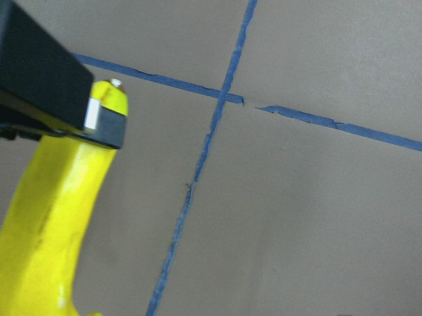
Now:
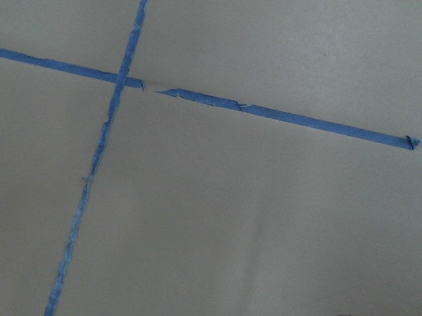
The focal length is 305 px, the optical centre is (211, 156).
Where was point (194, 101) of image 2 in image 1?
[291, 117]
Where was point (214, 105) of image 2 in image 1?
[311, 122]
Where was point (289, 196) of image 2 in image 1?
[384, 213]
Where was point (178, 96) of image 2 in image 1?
[276, 112]
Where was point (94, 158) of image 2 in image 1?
[197, 166]
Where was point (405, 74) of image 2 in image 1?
out of view
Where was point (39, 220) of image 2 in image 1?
[146, 220]
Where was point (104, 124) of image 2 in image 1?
[207, 135]
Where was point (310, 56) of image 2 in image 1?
[405, 79]
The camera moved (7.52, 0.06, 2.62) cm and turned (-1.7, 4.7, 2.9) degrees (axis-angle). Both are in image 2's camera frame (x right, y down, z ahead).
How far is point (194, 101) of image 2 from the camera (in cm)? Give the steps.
In image 1: (291, 117)
Lens distortion: small
Corrected for the turn = (291, 117) rotated by (1.7, -4.7, -2.9) degrees = (263, 105)
Parallax in x = 263 − 194 = 69 px
Pixels from centre = 263 − 211 = 52 px
Depth = (focal length × move right − pixels from centre × move ahead) ÷ parallax = (305 × 7.52 − 52 × 2.62) ÷ 69 = (2293.6 − 136.24) ÷ 69 = 2157.36 ÷ 69 = 31.3 cm
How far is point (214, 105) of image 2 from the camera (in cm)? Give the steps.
In image 1: (311, 122)
Lens distortion: small
Corrected for the turn = (311, 122) rotated by (1.7, -4.7, -2.9) degrees = (282, 109)
Parallax in x = 282 − 214 = 68 px
Pixels from centre = 282 − 211 = 71 px
Depth = (focal length × move right − pixels from centre × move ahead) ÷ parallax = (305 × 7.52 − 71 × 2.62) ÷ 68 = (2293.6 − 186.02) ÷ 68 = 2107.58 ÷ 68 = 31.0 cm
